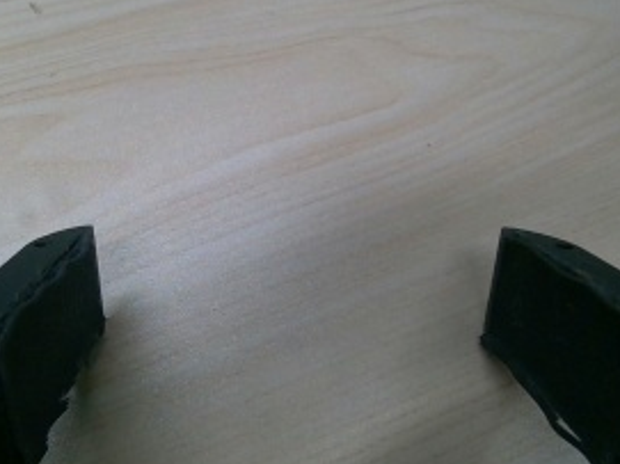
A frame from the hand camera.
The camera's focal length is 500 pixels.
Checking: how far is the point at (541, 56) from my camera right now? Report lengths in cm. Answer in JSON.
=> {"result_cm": 14.7}
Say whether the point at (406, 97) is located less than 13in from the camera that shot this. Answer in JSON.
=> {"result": true}
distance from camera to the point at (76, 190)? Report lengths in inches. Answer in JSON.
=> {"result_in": 4.3}
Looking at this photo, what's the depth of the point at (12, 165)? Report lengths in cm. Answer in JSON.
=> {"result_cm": 10.9}
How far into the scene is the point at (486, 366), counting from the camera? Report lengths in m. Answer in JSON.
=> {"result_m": 0.103}
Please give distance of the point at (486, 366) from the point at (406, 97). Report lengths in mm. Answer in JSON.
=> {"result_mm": 70}
